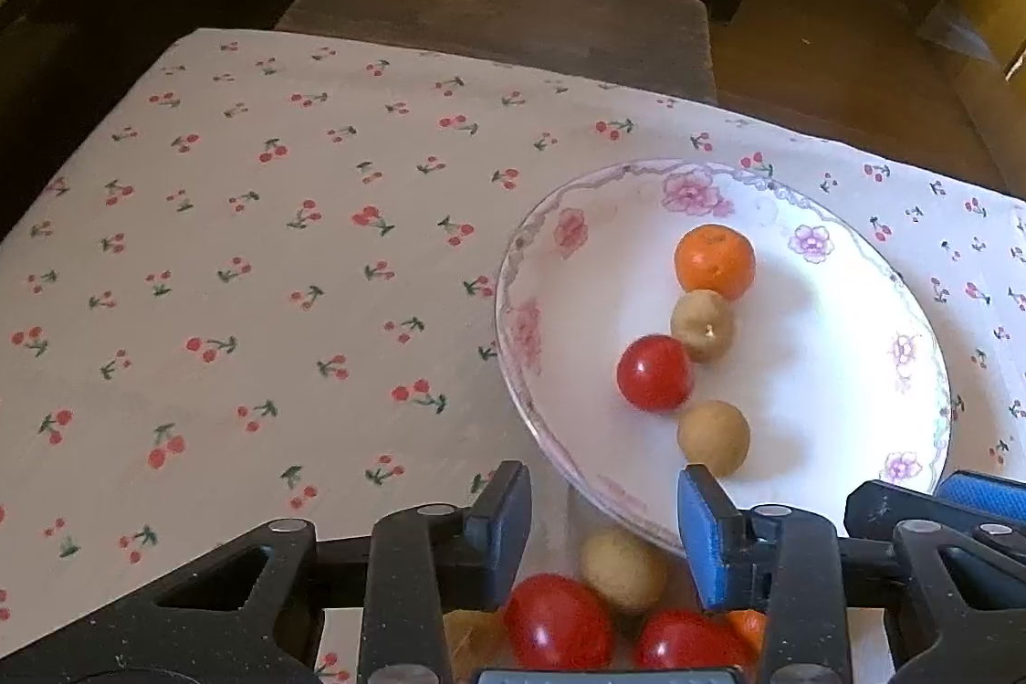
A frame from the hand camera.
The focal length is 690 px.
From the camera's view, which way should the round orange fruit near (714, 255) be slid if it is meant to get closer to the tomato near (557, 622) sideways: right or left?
Left

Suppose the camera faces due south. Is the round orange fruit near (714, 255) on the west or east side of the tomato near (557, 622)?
West

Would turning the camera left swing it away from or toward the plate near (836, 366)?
Away from

